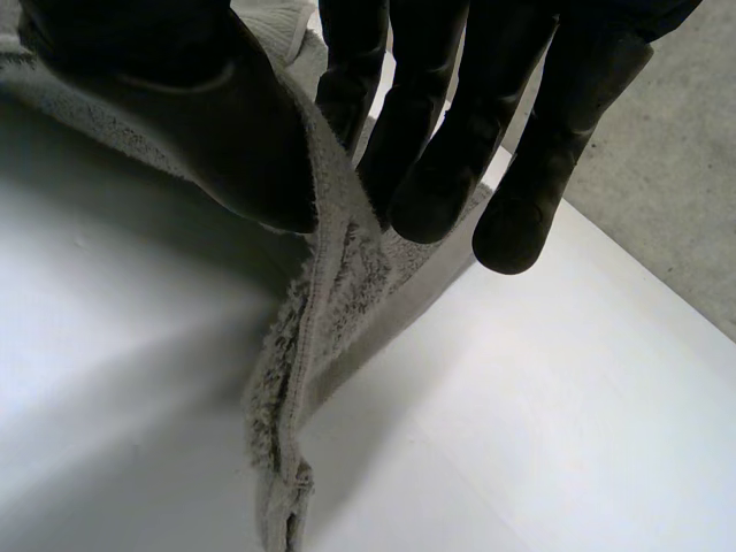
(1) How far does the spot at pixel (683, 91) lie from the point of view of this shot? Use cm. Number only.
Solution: 54.6
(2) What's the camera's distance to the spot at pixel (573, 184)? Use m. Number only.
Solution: 0.643
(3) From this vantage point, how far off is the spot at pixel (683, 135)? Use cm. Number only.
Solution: 55.6
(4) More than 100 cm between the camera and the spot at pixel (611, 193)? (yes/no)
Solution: no
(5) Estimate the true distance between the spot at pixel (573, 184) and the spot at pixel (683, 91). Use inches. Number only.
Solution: 6.4
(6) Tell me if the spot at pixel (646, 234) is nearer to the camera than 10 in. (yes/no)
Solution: no
